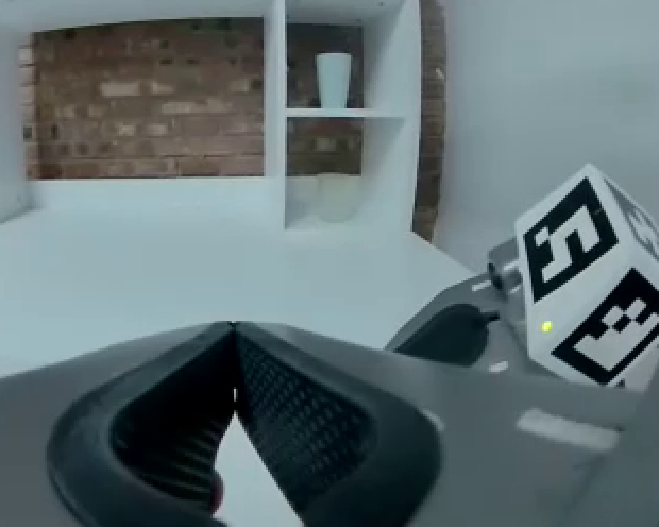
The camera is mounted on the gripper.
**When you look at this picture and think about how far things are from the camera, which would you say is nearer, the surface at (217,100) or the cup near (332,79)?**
The cup near (332,79), it seems.

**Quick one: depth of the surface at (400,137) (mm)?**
Estimated at 661 millimetres.

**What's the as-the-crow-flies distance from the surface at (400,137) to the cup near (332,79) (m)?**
About 0.193 metres.

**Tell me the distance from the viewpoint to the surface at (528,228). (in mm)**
The camera is 186 millimetres from the surface at (528,228).

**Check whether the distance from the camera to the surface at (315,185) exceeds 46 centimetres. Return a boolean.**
true

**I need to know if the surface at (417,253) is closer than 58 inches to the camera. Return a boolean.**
true

